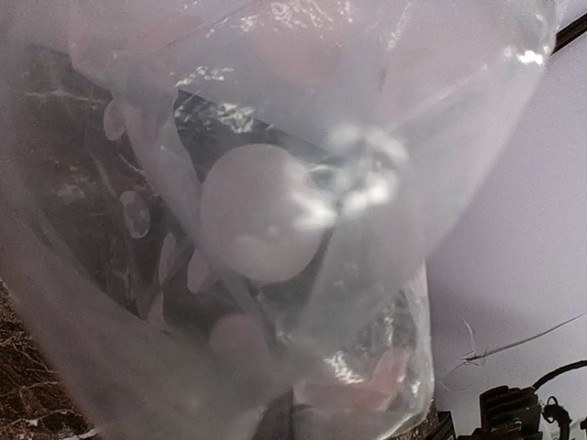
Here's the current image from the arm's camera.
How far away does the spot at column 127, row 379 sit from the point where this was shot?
6.9 inches

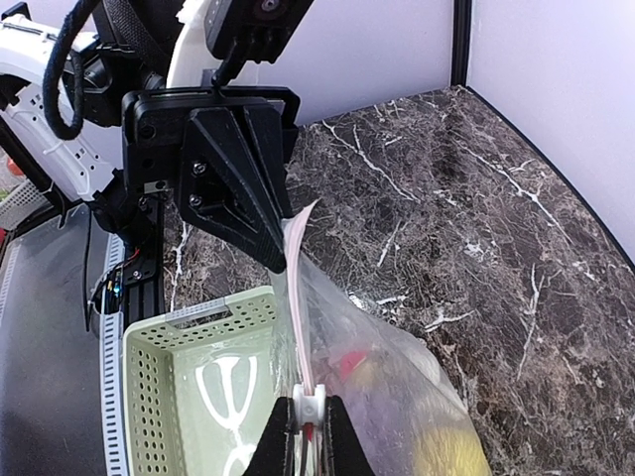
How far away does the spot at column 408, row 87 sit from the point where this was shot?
28.4 inches

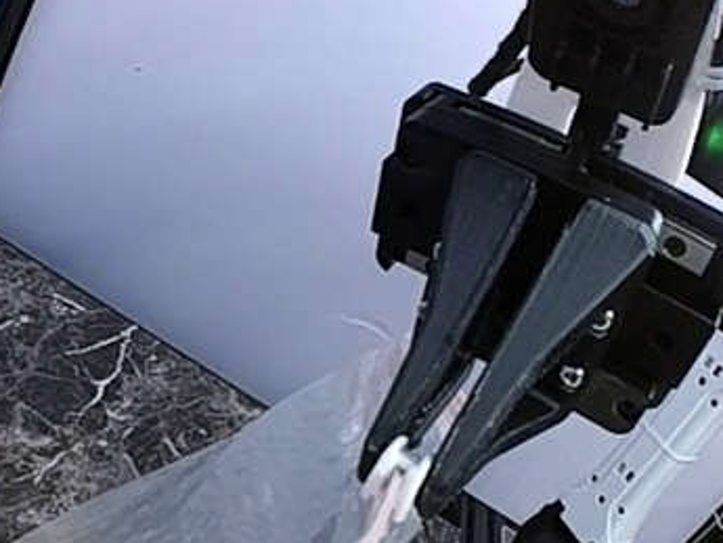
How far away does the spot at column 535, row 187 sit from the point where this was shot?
6.6 inches

